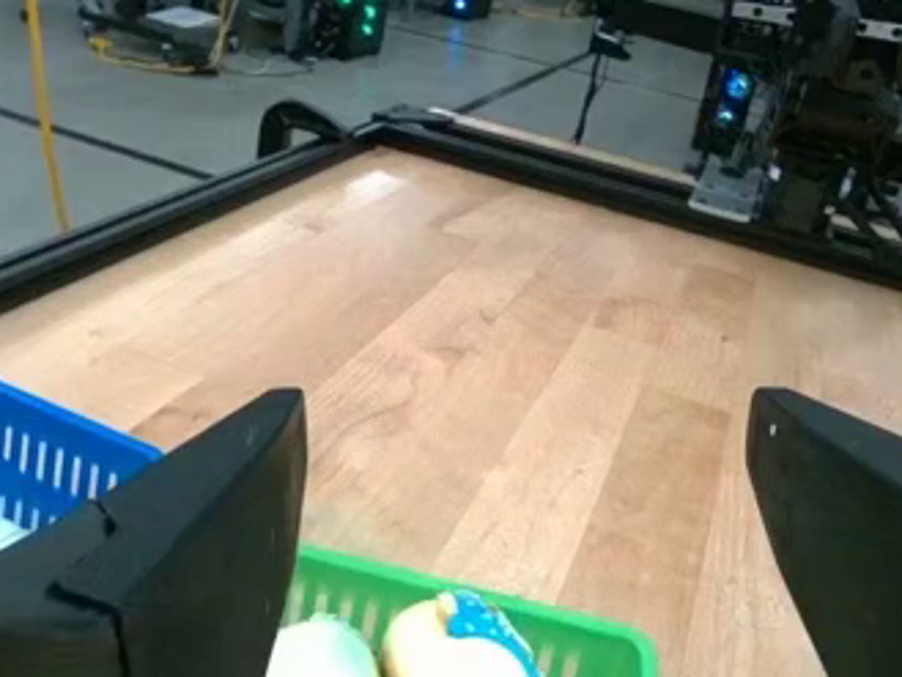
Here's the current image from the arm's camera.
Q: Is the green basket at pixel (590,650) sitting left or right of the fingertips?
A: right
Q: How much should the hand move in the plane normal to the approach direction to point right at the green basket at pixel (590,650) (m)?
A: 0.029 to the right / 0.124 down
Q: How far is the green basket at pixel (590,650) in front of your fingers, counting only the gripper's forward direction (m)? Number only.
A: 0.093
